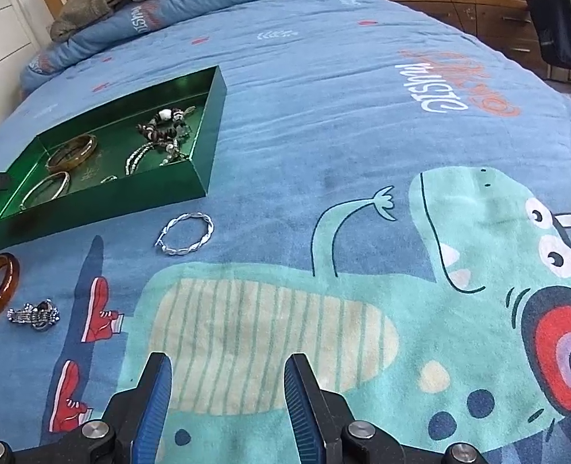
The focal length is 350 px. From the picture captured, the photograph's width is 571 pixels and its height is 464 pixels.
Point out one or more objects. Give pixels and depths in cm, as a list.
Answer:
- tray [104,205]: 26.1 cm

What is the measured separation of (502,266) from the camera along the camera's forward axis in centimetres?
17.2

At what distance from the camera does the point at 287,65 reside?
453 millimetres

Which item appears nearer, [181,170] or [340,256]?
[340,256]

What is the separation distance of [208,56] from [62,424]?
62.2 centimetres

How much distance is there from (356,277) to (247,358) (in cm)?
7.1

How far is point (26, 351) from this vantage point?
0.628ft

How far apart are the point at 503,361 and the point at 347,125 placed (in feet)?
0.736

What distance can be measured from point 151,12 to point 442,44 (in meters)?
1.114

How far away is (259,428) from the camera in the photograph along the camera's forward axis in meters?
0.141

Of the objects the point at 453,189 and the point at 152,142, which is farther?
the point at 152,142

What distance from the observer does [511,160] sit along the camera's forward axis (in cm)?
22.8

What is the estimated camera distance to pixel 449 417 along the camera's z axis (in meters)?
0.129

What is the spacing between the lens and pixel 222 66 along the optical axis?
51.6 centimetres

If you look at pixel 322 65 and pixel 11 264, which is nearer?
pixel 11 264

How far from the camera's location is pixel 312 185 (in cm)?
24.6

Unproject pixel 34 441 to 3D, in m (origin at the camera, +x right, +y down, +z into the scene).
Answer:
(-0.146, 0.124, 0.143)

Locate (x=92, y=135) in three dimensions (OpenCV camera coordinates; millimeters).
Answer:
(-237, -129, 389)
